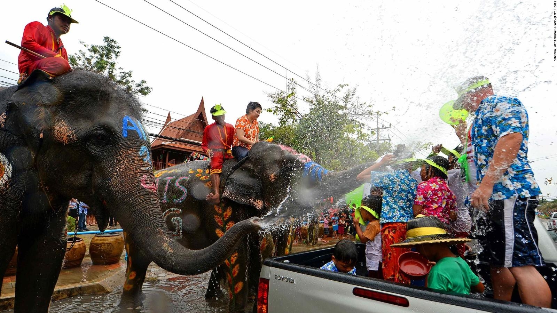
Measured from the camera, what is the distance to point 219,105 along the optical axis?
16.3ft

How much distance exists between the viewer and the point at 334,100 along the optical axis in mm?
12336

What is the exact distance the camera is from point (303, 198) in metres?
3.98

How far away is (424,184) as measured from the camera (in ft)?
10.0

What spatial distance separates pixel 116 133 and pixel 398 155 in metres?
2.75

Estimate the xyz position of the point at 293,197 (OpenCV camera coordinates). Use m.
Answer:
(0.20, 0.53, 4.02)

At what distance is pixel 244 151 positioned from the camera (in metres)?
4.77

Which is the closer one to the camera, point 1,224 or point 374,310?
point 374,310

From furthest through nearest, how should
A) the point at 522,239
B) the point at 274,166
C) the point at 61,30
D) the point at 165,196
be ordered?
the point at 165,196 > the point at 274,166 > the point at 61,30 > the point at 522,239

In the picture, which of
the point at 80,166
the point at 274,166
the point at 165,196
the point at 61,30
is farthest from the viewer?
the point at 165,196

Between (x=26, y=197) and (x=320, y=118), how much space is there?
10.7 meters

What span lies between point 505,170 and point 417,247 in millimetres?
802

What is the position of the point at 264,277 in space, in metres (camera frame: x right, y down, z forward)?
(-0.11, 0.90, 2.31)

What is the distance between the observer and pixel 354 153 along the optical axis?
38.5ft

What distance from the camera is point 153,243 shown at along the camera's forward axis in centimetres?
215

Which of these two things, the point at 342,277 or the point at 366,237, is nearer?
the point at 342,277

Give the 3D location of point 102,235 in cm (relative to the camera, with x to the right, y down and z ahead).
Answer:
(-367, 165, 647)

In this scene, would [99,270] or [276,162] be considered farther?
[99,270]

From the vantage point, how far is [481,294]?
232 centimetres

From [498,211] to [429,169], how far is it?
1.09 meters

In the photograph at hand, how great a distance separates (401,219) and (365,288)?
1.80 metres

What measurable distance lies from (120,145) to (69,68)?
2.91 feet

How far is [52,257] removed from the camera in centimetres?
283
